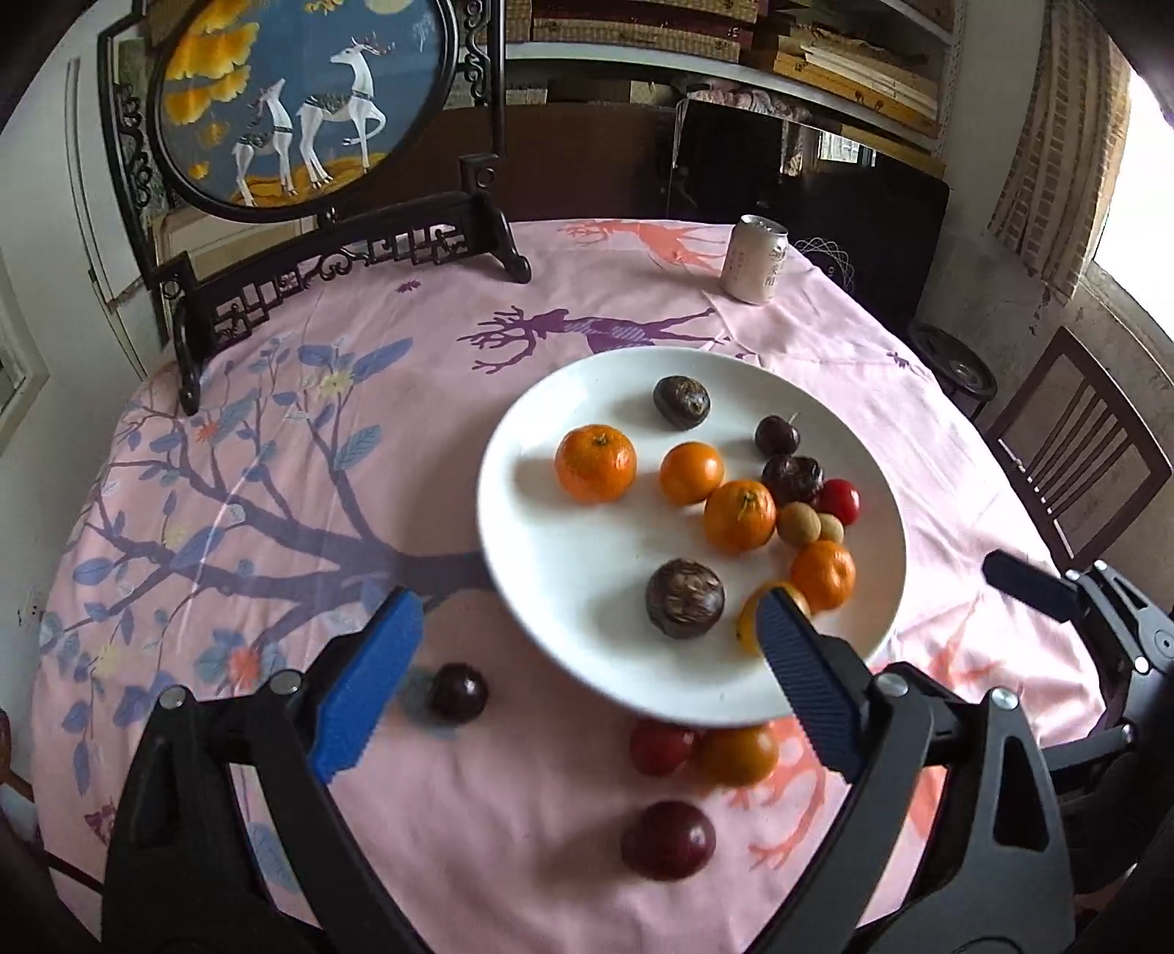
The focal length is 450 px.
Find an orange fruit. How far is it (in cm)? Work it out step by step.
Location: (593, 459)
Endpoints: (555, 463), (636, 463)
Span in the image = 636 - 555 = 81 px
True span: about 4.5 cm
Depth = focal length * true span / span in the image = 450 * 4.5 / 81 = 25.0 cm
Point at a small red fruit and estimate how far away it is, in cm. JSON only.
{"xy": [658, 746], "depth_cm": 16.1}
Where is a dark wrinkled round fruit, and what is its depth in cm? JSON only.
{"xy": [687, 594], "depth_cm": 20.3}
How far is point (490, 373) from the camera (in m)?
0.332
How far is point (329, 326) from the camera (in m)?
0.379
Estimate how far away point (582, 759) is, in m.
0.175
